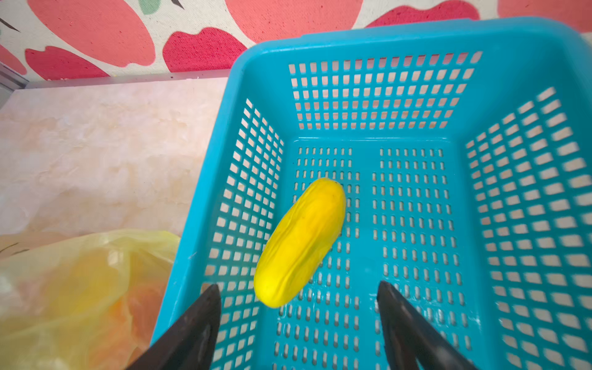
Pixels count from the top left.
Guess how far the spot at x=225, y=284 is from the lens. 0.161 m.
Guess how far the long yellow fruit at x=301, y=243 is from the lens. 0.172 m.
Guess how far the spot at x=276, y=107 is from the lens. 0.233 m.
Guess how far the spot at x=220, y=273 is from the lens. 0.159 m.
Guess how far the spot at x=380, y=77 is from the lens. 0.200 m.
